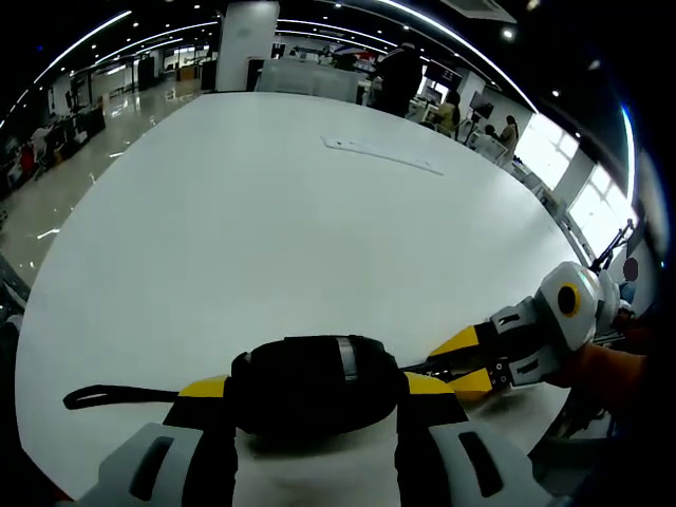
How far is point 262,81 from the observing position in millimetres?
721

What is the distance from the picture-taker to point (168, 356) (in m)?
0.130

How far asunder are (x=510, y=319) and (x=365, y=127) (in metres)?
0.602

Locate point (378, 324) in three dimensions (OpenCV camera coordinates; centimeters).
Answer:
(4.6, 5.0, 18.8)

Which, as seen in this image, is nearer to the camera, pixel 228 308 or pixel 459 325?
pixel 228 308

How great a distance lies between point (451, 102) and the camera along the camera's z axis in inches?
88.69

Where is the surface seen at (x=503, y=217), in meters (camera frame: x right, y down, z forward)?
(0.470, -0.136, 0.446)

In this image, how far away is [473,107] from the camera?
7.420 feet

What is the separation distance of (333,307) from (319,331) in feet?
0.081

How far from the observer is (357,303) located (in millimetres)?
197

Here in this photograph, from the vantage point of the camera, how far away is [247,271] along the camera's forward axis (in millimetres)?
190

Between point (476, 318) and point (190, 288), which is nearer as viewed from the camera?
point (190, 288)

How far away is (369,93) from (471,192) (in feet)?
9.875

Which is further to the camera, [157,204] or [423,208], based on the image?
[423,208]

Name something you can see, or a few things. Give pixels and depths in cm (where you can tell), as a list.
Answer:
- black strap (117, 397)
- case (312, 381): 7.5 cm

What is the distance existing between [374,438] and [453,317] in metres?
0.151

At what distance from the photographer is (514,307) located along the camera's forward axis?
0.526 ft

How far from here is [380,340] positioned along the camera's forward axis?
0.180 metres
